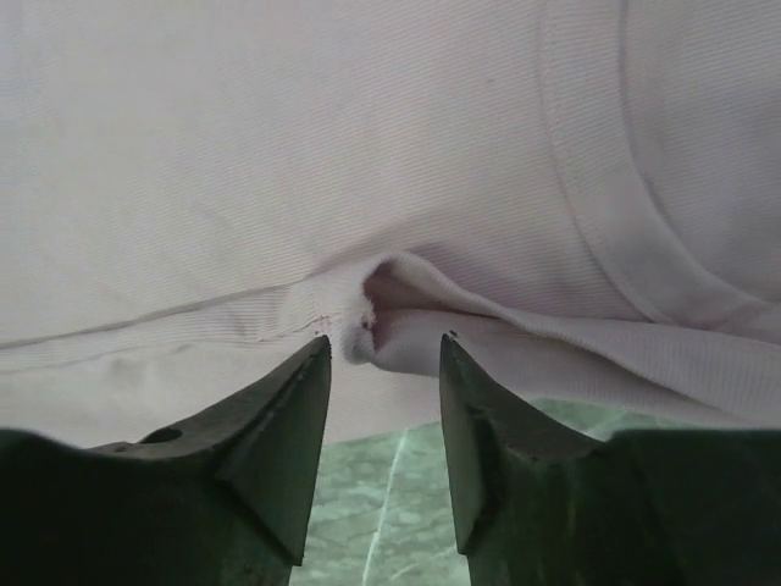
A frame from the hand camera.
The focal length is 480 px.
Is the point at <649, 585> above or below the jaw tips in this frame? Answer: below
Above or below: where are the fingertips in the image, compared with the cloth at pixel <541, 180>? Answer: below
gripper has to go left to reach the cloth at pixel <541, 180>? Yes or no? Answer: no
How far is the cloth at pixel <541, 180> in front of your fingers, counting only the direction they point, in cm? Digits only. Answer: 5.8
